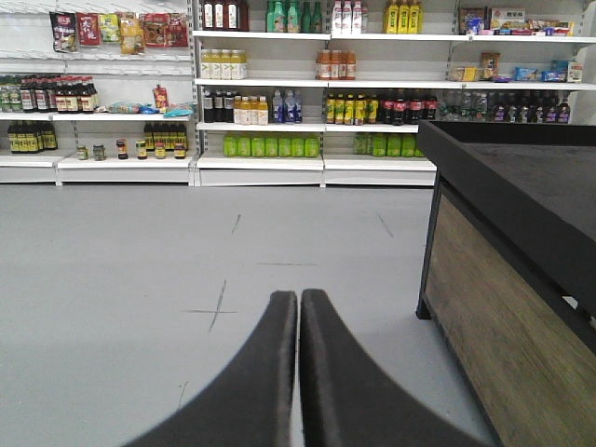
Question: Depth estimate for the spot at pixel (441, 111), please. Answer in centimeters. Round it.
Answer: approx. 334 cm

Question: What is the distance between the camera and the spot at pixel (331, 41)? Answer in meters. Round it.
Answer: approx. 3.23 m

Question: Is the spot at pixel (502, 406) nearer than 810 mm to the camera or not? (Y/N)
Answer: N

